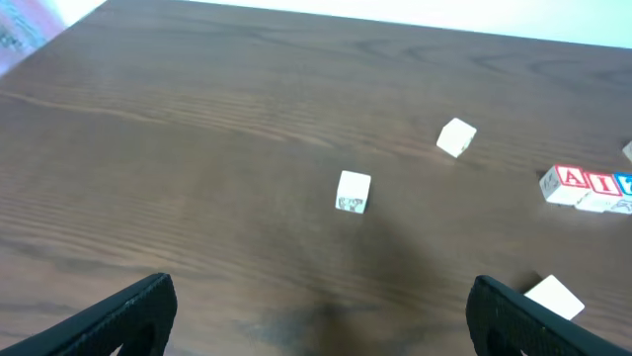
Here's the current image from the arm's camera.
Along the tool axis, the plain cube located at (549, 293) sits beyond the tool tip by 12.2 cm.
Along the tool axis, the block located at (457, 133) sits beyond the tool tip by 29.2 cm.
The horizontal offset in the image from the tool tip to the plain cube located at (549, 293) is 19.1 cm to the right.
The left/right gap between the gripper fingers and the block located at (457, 133) measures 16.5 cm to the right.
